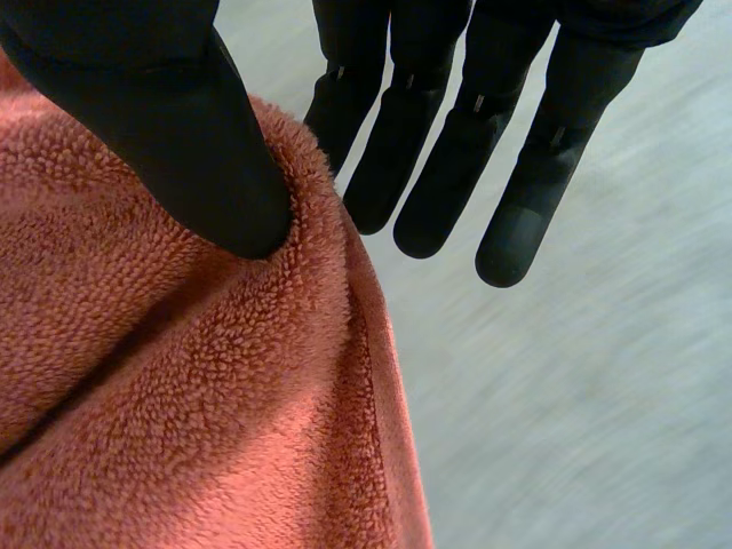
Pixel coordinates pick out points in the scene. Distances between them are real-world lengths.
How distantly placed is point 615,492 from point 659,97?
44.8 cm

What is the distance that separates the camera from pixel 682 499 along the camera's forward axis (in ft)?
1.609

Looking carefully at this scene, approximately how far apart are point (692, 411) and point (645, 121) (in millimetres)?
328

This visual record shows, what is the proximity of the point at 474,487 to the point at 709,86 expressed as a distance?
52.4 centimetres

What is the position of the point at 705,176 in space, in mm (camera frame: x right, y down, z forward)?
(383, -105, 498)

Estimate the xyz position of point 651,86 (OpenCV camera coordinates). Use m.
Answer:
(0.330, -0.210, 0.508)

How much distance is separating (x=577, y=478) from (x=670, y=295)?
0.758ft

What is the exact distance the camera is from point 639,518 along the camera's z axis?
0.494 metres

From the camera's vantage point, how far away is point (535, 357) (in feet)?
1.692

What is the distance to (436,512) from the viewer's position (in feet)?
1.688

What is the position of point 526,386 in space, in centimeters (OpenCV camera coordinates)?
(18.9, 13.2, 51.6)

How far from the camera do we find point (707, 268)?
1.626 feet

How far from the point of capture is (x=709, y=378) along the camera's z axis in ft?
1.614

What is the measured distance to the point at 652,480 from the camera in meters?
0.494

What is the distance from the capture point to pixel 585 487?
50.2cm

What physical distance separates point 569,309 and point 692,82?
289mm

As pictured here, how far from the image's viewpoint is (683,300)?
497mm

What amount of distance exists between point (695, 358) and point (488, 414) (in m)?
0.235
